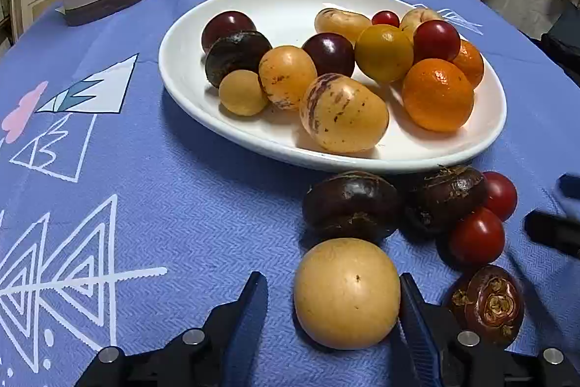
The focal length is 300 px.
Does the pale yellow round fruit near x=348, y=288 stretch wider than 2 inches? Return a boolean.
false
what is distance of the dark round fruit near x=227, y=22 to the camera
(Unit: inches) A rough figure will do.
7 inches
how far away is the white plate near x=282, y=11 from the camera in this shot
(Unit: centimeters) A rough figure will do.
25 centimeters
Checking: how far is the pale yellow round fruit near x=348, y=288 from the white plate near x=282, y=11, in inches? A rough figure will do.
11 inches
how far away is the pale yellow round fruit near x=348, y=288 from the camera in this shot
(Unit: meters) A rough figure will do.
0.10 meters
